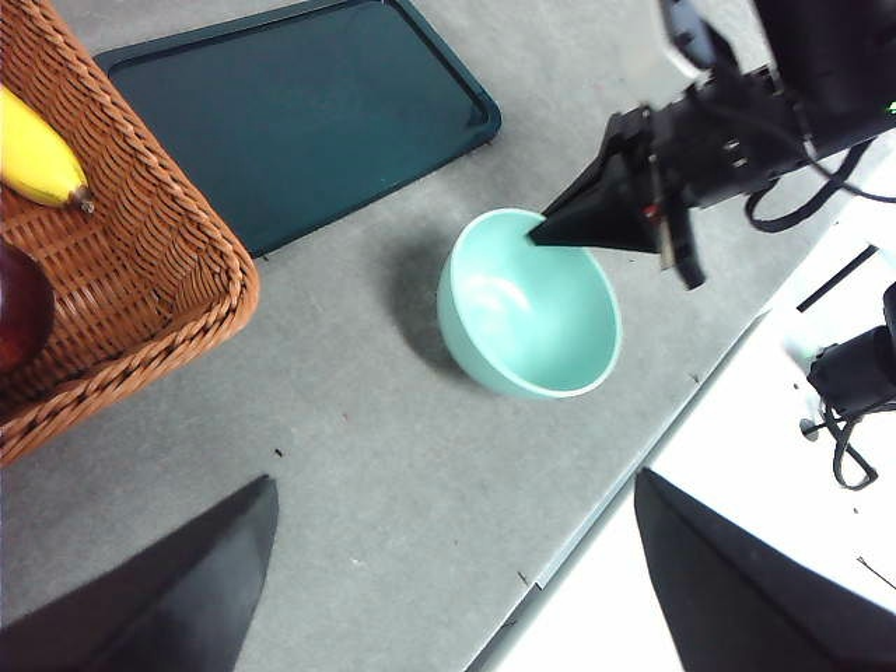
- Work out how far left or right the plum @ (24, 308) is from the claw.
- 18.9 centimeters left, more or less.
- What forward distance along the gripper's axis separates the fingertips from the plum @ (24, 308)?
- 15.8 centimeters.
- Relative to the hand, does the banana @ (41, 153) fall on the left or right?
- Hmm, left.
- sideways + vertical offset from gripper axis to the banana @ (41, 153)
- You'd move 20.7 centimeters left and 4.6 centimeters up.
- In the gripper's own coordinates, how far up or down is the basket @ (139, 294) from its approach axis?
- The gripper should go 2.9 centimeters down.
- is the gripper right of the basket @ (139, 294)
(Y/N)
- Y
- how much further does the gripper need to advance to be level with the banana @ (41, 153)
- About 22.2 centimeters along the axis.
